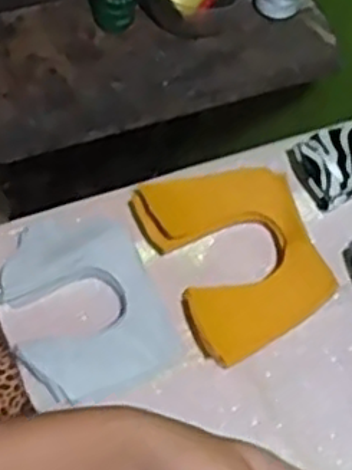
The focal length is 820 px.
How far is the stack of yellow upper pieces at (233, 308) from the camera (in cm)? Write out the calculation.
Edges: (152, 182), (242, 361)
Real size: about 16.4 cm
Size in pixels = sqrt((242 - 152)^2 + (361 - 182)^2) = 200 px
Depth = focal length * real size / size in pixels = 820 * 16.4 / 200 = 67.2 cm
